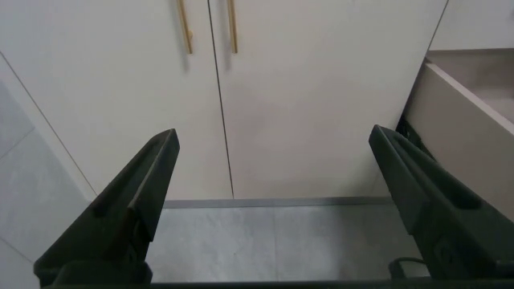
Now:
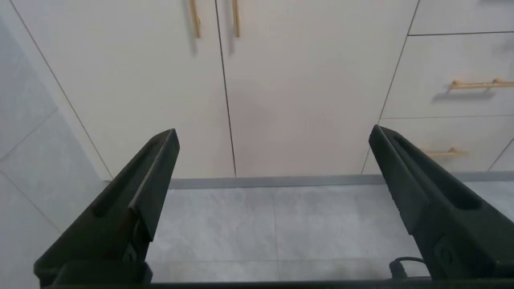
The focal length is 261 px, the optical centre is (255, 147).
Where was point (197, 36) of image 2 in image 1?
[189, 52]
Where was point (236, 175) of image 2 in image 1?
[233, 196]
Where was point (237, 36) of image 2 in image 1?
[234, 52]
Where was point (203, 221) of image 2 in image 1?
[198, 246]
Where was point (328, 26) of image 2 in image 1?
[337, 41]
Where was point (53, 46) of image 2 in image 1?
[25, 61]
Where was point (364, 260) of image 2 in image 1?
out of view
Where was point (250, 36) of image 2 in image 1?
[249, 51]
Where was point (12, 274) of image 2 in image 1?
out of view
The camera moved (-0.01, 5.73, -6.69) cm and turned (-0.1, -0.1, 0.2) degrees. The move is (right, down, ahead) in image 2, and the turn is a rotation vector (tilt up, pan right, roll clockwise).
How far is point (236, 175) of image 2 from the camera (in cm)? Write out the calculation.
In image 1: (233, 196)
Lens distortion: small
Corrected for the turn = (233, 196) rotated by (0.1, 0.1, -0.2) degrees = (234, 196)
Parallax in y = 196 - 175 = 21 px
Pixels from centre = 196 - 147 = 49 px
Depth = (focal length · move down - pixels from centre · move ahead) / parallax = (261 · 5.73 - 49 · (-6.69)) / 21 = (1495.53 - (-327.81)) / 21 = 1823.34 / 21 = 86.8 cm
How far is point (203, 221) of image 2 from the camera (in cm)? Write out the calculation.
In image 1: (198, 246)
Lens distortion: small
Corrected for the turn = (198, 246) rotated by (0.1, 0.1, -0.2) degrees = (199, 246)
Parallax in y = 246 - 221 = 25 px
Pixels from centre = 246 - 147 = 99 px
Depth = (focal length · move down - pixels from centre · move ahead) / parallax = (261 · 5.73 - 99 · (-6.69)) / 25 = (1495.53 - (-662.31)) / 25 = 2157.84 / 25 = 86.3 cm
